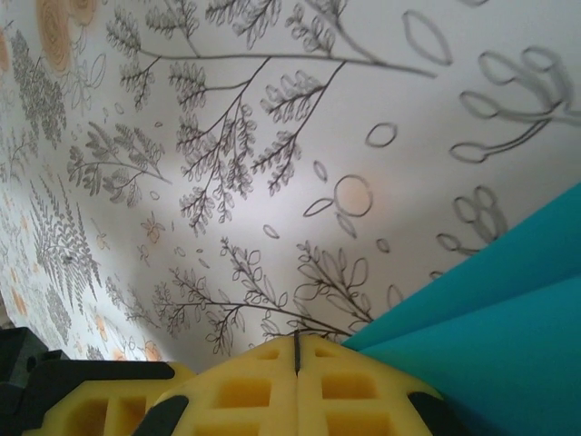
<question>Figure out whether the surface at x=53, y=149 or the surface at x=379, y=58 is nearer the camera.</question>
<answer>surface at x=379, y=58</answer>
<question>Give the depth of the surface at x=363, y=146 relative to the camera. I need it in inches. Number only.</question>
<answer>2.7</answer>
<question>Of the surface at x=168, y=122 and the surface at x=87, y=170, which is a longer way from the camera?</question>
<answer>surface at x=87, y=170</answer>
